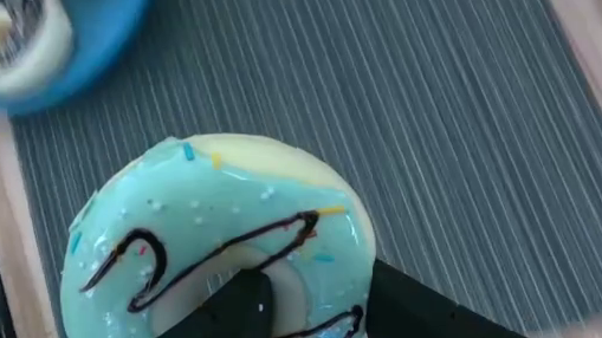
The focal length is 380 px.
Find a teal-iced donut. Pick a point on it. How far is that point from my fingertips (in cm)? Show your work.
Where the fingertips would meet: at (316, 272), depth ~ 10.9 cm
Teal-iced donut: at (215, 268), depth ~ 8.8 cm
Ahead = object depth - fingertip depth = 8.8 - 10.9 = -2.1 cm
Right of the fingertips ~ -2.5 cm
Down from the fingertips ~ -0.4 cm
Straight-line distance = sqrt(ahead**2 + right**2 + down**2) = sqrt((-2.1)**2 + (-2.5)**2 + (-0.4)**2) = 3.3 cm
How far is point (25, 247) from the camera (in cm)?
25.7
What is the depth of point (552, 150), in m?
0.21
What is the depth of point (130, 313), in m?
0.09
